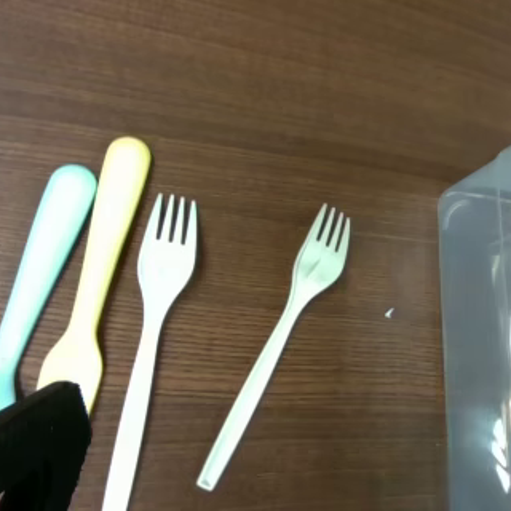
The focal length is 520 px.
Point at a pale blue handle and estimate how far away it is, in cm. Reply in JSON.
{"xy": [66, 202], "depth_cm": 25.2}
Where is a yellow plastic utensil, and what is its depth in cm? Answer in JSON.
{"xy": [72, 364], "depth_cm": 23.5}
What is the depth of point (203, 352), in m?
0.267
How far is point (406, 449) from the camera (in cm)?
29.7
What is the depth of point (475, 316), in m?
0.312
